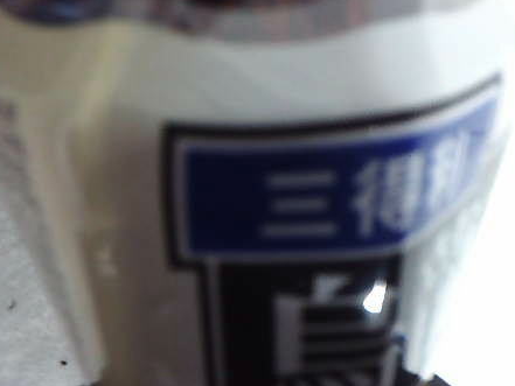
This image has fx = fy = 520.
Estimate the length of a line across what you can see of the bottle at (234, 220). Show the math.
True span ≈ 22.7 cm
Endpoints: (19, 220), (478, 220)
Apparent span = 478 − 19 = 459 px
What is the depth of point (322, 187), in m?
0.062
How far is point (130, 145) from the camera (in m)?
0.068
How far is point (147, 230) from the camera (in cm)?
6.1
